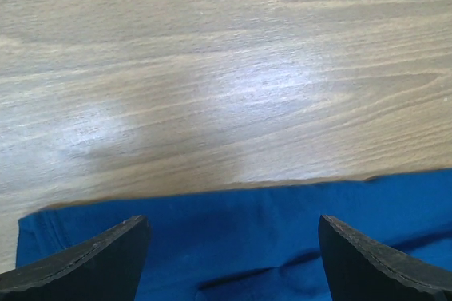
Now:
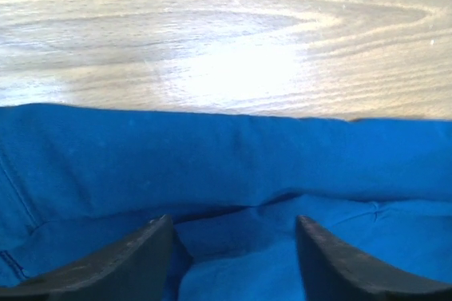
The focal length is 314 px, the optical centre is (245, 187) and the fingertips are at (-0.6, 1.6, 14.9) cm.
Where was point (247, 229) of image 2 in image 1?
[272, 288]
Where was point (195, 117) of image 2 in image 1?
[222, 195]
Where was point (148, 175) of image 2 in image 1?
[186, 250]
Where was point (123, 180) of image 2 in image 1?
[165, 256]
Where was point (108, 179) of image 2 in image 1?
[153, 256]
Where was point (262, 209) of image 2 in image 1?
[284, 270]
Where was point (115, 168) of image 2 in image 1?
[159, 247]
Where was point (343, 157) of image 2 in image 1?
[360, 215]
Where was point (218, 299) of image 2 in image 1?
out of view
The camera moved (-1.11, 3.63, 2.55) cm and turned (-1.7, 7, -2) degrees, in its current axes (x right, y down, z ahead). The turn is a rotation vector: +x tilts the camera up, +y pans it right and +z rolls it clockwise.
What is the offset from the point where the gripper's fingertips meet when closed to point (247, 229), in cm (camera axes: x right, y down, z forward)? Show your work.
In image 1: (272, 288)
Lens distortion: small
With the camera's turn undone = (272, 288) rotated by (1.7, -7, 2) degrees = (230, 278)
Shift in y = 278 - 229 = 49 px
Pixels from centre = 278 - 187 = 91 px
Depth = (focal length · move down - pixels from centre · move ahead) / shift = (314 · 3.63 - 91 · 2.55) / 49 = (1139.82 - 232.05) / 49 = 907.77 / 49 = 18.5 cm
Right of the camera = (x - centre x) · depth / focal length = (247 - 245) · 18.5 / 314 = 0.1 cm
Down from the camera = (y - centre y) · depth / focal length = (229 - 187) · 18.5 / 314 = 2.5 cm
From the fingertips = (right, down, depth) - fingertips = (0.1, 2.5, 18.5) - (-0.6, 1.6, 14.9) = (0.7, 0.9, 3.6) cm
Between the fingers? no
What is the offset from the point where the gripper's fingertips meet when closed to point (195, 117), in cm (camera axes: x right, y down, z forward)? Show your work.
In image 1: (222, 195)
Lens distortion: small
With the camera's turn undone = (222, 195) rotated by (1.7, -7, 2) degrees = (183, 184)
Shift in y = 184 - 117 = 67 px
Pixels from centre = 184 - 187 = -3 px
Depth = (focal length · move down - pixels from centre · move ahead) / shift = (314 · 3.63 - (-3) · 2.55) / 67 = (1139.82 - (-7.65)) / 67 = 1147.47 / 67 = 17.1 cm
Right of the camera = (x - centre x) · depth / focal length = (195 - 245) · 17.1 / 314 = -2.7 cm
Down from the camera = (y - centre y) · depth / focal length = (117 - 187) · 17.1 / 314 = -3.8 cm
From the fingertips = (right, down, depth) - fingertips = (-2.7, -3.8, 17.1) - (-0.6, 1.6, 14.9) = (-2.1, -5.4, 2.2) cm
Between the fingers? no
